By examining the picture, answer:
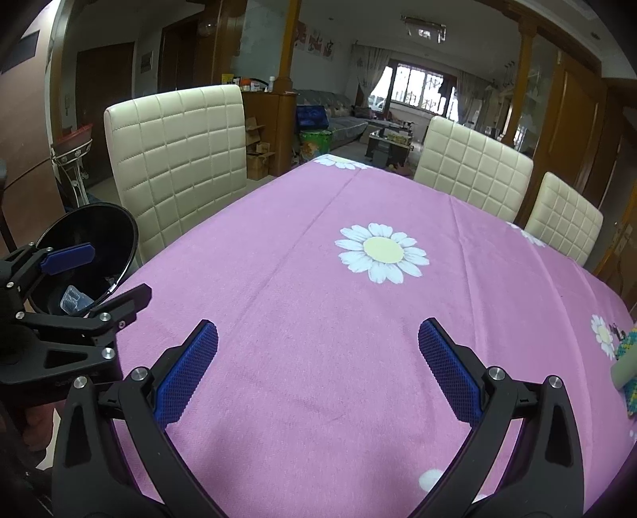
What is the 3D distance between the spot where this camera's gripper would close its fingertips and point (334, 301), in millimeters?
128

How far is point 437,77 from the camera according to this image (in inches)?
153.53

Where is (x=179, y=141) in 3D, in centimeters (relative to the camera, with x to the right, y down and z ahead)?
(-31.4, -26.1, 45.2)

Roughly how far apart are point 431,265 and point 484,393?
29.3 cm

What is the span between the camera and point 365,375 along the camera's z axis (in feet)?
0.64

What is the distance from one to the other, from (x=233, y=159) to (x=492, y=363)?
715 millimetres

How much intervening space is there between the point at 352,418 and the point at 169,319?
0.621ft

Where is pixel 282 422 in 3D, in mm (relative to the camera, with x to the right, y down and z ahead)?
(-27, 125, 153)

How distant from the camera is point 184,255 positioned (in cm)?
27.8

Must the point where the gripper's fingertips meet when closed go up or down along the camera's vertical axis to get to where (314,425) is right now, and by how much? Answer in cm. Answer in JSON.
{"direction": "down", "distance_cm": 9.2}

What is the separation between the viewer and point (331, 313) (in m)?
0.24

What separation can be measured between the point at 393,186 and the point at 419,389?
46.5cm

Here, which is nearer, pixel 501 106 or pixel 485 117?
pixel 501 106

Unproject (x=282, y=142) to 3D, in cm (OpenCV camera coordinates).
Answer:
(-34.7, -109.9, 219.6)

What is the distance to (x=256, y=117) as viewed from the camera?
82.51 inches

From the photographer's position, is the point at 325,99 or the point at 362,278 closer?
the point at 362,278

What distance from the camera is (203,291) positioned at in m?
0.24

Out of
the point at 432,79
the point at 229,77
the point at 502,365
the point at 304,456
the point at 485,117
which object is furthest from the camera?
the point at 432,79

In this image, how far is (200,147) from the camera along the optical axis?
1.675ft

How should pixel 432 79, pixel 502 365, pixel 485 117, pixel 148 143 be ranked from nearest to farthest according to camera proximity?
pixel 502 365 < pixel 148 143 < pixel 485 117 < pixel 432 79

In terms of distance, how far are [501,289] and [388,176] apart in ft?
1.31

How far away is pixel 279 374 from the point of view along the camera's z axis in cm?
18.5

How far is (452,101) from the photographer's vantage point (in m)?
4.06

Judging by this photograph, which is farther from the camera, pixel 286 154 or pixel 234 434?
pixel 286 154

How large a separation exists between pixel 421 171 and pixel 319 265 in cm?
61.5

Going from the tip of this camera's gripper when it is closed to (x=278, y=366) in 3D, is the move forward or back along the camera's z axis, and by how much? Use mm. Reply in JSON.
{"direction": "forward", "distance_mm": 62}

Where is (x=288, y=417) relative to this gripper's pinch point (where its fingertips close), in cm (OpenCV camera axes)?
(-2.4, 8.6, 2.8)
